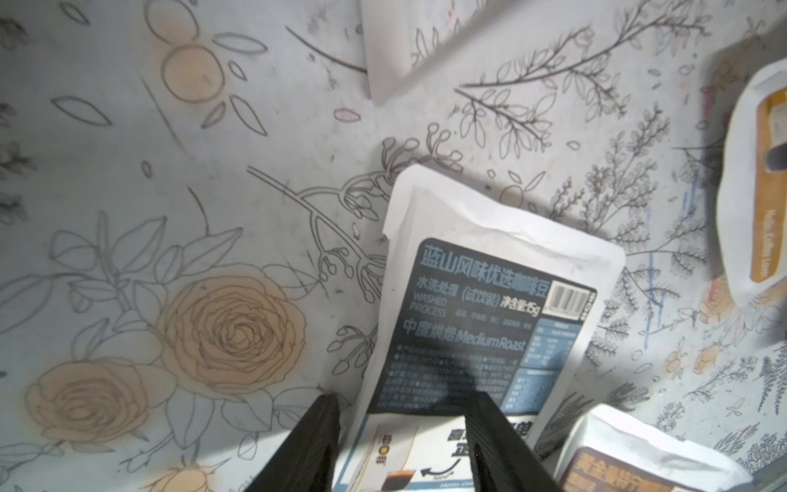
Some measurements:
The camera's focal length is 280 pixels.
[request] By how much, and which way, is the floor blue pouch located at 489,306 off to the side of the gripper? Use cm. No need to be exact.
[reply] Right by 3 cm
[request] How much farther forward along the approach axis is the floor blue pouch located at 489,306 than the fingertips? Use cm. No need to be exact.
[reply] Around 1 cm
